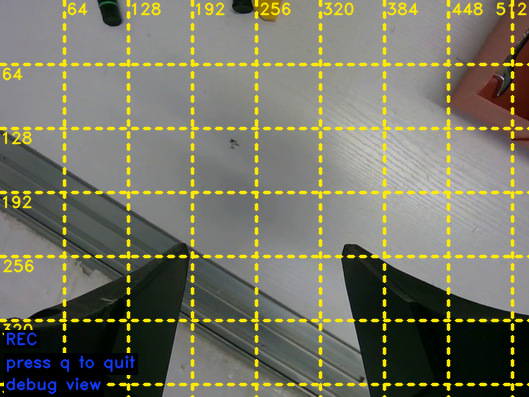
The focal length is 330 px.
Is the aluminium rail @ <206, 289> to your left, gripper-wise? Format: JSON {"estimate": true}
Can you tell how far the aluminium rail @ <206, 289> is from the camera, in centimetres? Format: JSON {"estimate_cm": 34.1}
